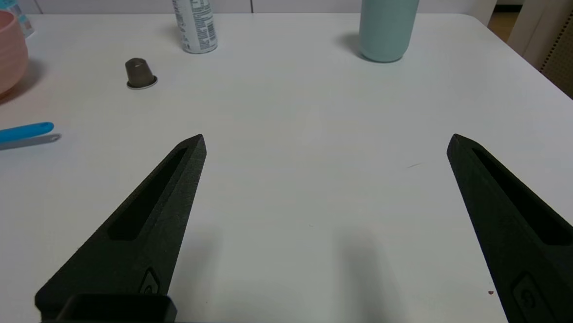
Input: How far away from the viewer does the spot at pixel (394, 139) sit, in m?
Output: 0.298 m
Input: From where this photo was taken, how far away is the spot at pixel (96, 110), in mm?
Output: 355 mm
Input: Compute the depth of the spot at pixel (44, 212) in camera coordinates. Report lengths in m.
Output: 0.249 m
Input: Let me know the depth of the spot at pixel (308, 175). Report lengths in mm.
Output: 267 mm
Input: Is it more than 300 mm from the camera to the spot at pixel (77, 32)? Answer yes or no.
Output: yes
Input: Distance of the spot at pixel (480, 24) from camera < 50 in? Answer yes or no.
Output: yes
